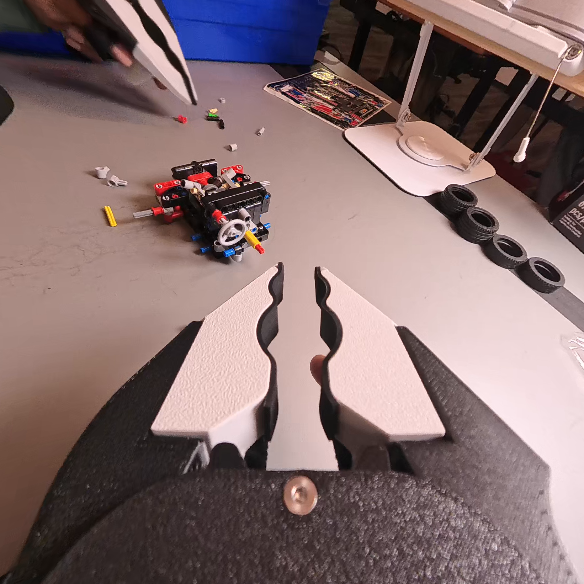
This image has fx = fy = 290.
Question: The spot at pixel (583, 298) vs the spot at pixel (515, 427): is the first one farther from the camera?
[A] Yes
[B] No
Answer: A

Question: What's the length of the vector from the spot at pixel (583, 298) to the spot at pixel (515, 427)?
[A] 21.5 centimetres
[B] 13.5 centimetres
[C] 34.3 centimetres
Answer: A

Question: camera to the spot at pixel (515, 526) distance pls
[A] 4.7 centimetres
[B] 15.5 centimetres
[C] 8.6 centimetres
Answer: A

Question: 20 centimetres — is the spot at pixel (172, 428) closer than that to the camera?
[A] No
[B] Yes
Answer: B

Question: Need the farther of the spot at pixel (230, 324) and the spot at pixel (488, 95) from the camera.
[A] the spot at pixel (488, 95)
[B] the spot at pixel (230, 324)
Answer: A

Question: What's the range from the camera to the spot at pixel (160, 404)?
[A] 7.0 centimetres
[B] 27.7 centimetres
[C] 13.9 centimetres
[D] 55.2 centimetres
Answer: A

